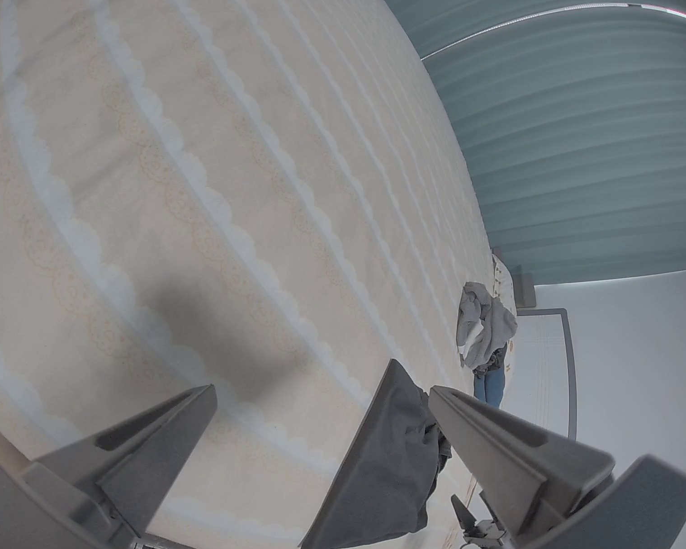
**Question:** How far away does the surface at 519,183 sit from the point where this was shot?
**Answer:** 1.227 metres.

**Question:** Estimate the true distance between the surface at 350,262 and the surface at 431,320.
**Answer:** 0.228 metres.

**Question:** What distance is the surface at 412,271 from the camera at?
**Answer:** 0.346 metres.

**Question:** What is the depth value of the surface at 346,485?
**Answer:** 0.181 metres.

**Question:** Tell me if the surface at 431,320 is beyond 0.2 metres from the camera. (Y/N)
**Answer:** Y.

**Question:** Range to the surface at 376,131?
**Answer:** 0.313 metres.

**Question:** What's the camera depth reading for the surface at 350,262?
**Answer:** 0.235 metres.

